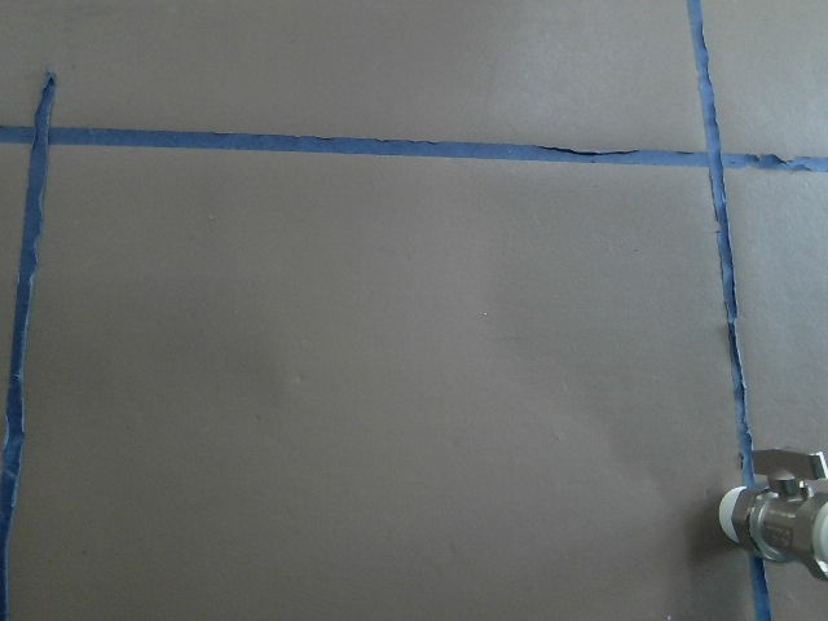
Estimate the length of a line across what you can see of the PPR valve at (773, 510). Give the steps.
True size ≈ 5.6 cm
Endpoints: (773, 449), (773, 560)
Apparent size = 560 - 449 = 111 px
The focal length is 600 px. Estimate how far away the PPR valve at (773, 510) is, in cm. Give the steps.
Depth = focal length * true size / apparent size = 600 * 5.6 / 111 = 30.3 cm
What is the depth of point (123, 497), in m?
0.305
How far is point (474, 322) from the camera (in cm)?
34.3
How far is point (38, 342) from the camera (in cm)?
31.2
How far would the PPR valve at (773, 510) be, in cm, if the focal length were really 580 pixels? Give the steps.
Depth = focal length * true size / apparent size = 580 * 5.6 / 111 = 29.3 cm
